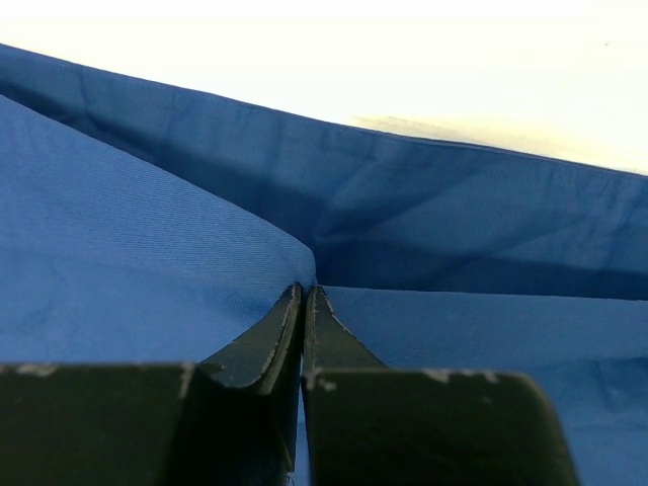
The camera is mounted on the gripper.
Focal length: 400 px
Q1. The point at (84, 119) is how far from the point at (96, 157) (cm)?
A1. Just about 7.4 centimetres.

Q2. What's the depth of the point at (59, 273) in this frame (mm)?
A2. The point at (59, 273) sits about 242 millimetres away.

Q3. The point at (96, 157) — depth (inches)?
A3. 7.6 inches, roughly.

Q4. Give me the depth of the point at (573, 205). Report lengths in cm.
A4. I'd estimate 22.6 centimetres.

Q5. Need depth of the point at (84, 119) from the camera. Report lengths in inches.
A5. Roughly 9.6 inches from the viewpoint.

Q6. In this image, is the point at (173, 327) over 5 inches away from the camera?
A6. yes

